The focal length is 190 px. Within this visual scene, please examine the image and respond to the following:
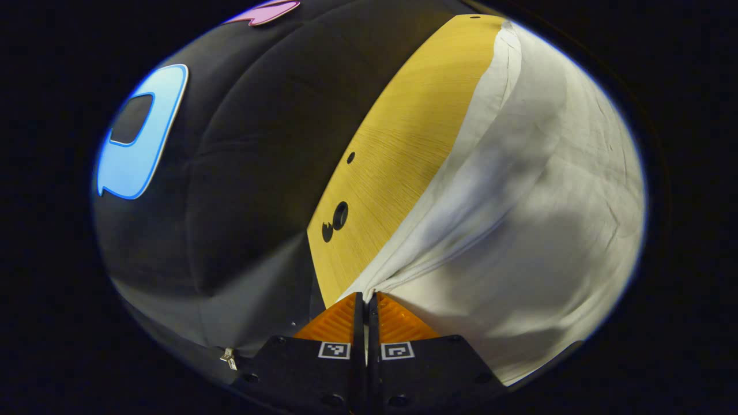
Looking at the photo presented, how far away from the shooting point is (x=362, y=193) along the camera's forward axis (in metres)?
0.28

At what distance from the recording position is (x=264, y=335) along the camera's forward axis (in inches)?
13.48

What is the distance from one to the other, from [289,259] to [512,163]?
1.637ft

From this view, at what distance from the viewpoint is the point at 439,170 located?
158 millimetres

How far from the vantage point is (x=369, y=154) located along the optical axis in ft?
0.98

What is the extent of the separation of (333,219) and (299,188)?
114 mm

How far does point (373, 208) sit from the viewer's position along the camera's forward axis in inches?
9.55

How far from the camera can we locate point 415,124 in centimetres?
21.9

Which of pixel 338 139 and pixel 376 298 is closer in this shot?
pixel 376 298

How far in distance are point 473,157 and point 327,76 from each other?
0.960 ft

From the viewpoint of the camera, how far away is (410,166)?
0.675 feet

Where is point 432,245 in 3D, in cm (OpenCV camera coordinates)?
(4.9, 3.1, 13.5)

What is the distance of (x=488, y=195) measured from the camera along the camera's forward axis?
112 millimetres

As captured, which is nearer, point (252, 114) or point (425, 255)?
point (425, 255)

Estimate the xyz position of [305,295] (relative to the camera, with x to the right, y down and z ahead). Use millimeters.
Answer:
(-185, 282, 464)

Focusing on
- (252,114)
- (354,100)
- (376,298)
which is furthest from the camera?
(354,100)

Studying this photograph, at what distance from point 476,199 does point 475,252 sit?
0.142 feet

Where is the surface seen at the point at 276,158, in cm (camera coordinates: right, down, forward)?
(-16.6, -10.6, 28.9)

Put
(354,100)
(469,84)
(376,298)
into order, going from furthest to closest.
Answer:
(354,100), (469,84), (376,298)

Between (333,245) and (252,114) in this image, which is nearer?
(252,114)

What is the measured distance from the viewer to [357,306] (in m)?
0.11

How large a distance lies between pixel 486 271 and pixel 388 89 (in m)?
0.42

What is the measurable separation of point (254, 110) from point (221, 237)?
28.0 cm
